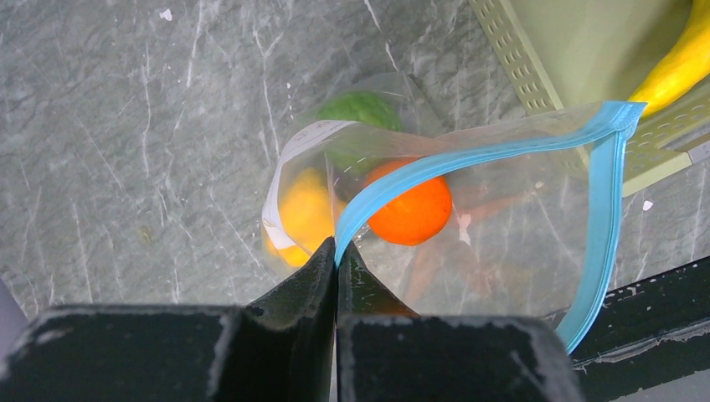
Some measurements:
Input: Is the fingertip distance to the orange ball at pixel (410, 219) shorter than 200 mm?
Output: Yes
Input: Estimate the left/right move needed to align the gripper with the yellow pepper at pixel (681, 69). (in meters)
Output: About 0.254 m to the right, I think.
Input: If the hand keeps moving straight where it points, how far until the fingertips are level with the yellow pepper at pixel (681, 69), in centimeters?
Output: 17.3 cm.
